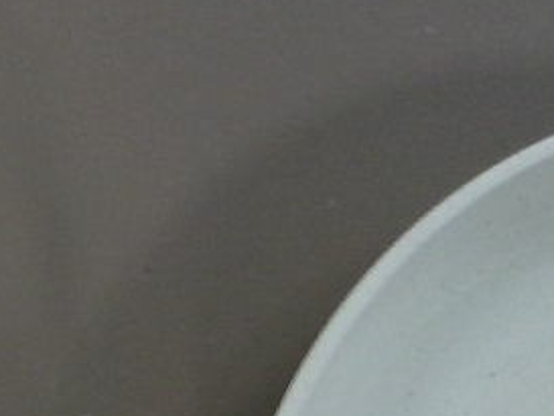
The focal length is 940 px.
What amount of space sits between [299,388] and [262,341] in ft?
0.052

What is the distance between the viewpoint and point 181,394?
0.567 feet

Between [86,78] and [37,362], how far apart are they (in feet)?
0.173

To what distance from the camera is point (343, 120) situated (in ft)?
0.600

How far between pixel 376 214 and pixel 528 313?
0.033 metres

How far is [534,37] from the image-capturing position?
193 mm

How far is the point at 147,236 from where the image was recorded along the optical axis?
17.2 cm

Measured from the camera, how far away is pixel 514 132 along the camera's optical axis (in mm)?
192

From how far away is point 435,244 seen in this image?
0.165 metres

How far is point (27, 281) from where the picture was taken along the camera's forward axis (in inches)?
6.56

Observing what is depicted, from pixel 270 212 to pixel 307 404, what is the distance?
3.7cm

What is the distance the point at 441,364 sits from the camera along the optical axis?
6.88 inches

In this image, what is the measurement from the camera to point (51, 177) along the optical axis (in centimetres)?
16.8

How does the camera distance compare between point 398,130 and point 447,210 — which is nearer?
point 447,210

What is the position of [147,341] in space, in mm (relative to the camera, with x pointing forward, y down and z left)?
(172, 25, 24)

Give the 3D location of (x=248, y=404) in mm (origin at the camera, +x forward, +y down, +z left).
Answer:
(176, 37, 5)

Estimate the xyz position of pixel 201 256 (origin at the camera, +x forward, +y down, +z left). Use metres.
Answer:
(0.175, 0.009, 0.014)

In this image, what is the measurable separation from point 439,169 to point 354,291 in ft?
0.116

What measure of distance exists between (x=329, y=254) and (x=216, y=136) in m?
0.031
